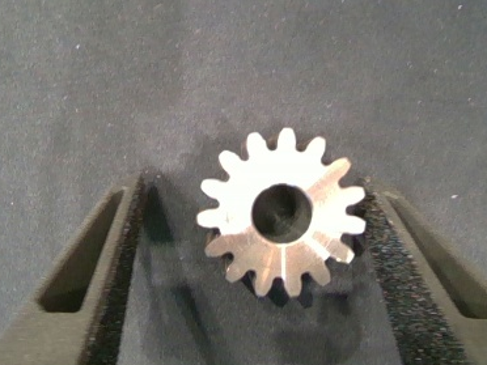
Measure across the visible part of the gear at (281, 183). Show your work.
Real size ≈ 3.9 cm
Edge pixels: (281, 130), (281, 280)
Size in the image = 280 − 130 = 150 px
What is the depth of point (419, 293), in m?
0.09
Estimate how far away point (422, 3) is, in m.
0.13
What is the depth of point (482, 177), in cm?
13.7
